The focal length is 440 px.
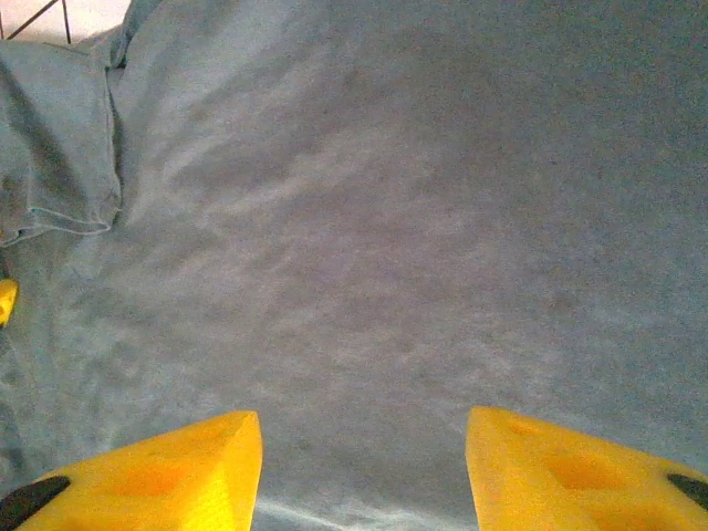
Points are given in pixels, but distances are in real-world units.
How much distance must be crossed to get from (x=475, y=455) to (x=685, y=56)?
0.530 feet

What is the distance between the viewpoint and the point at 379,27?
8.30 inches

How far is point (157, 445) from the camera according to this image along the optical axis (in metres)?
0.074

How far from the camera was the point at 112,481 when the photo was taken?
0.065 metres

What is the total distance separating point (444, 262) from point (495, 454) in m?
0.131

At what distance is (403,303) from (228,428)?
14.0 centimetres

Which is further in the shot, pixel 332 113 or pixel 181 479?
pixel 332 113

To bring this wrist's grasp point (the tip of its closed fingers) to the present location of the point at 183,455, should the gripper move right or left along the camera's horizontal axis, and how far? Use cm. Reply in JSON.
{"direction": "left", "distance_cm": 3.0}

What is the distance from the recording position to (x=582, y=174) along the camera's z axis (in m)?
0.172

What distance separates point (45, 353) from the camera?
0.375m

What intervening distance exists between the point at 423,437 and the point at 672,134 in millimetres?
162

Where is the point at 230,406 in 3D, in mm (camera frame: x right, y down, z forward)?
(-76, 85, 270)

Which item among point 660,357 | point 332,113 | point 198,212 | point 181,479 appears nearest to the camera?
point 181,479

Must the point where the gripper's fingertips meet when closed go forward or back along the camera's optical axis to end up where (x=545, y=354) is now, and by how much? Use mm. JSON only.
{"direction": "forward", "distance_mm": 88}

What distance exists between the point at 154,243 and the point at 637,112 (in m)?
0.281

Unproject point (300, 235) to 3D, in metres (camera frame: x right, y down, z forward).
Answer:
(-0.029, -0.019, 0.238)

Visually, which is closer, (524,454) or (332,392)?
(524,454)

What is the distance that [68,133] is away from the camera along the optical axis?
1.132 feet

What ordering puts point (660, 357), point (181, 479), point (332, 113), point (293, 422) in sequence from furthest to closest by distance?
point (293, 422) → point (332, 113) → point (660, 357) → point (181, 479)

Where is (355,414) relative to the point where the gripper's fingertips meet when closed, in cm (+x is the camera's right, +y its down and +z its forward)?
(-0.1, 4.0, 13.4)

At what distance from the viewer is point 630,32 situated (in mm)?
162

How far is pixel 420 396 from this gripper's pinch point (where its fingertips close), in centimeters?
12.2

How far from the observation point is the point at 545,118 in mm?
177

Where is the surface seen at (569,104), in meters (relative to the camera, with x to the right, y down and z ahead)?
(0.086, -0.066, 0.173)

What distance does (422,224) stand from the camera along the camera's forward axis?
0.205m

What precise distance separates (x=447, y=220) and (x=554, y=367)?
7.7 cm
